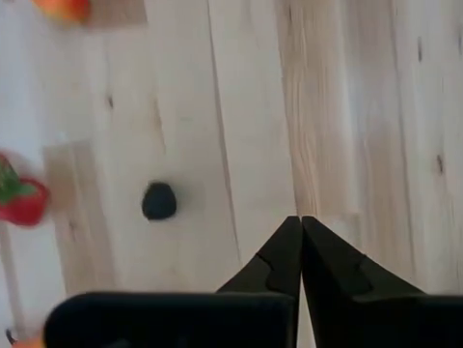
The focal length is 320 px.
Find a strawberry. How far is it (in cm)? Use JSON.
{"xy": [16, 194], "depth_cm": 20.1}
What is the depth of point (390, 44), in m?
0.210
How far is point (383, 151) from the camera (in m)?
0.217
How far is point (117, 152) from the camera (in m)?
0.224
